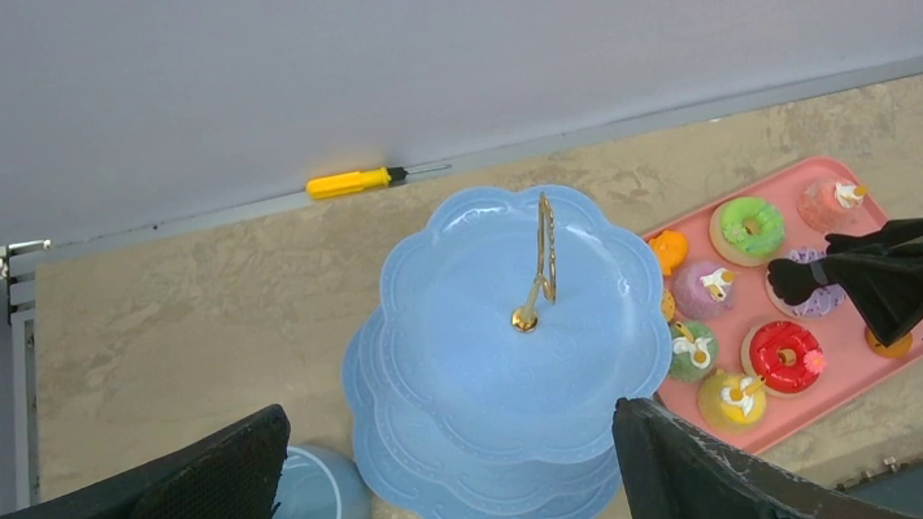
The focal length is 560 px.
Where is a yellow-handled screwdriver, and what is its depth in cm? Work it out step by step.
Position in the image: (352, 182)
Edge pixels: (306, 191), (449, 165)
Size in pixels = √((449 - 306)² + (191 - 165)²) = 145 px
True size ≈ 14.8 cm
Distance from the camera = focal length × true size / size in pixels = 560 × 14.8 / 145 = 57.2 cm
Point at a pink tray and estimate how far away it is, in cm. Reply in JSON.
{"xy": [860, 369], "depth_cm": 51.4}
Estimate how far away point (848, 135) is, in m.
0.60
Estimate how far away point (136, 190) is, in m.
0.51
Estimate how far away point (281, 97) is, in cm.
46.1
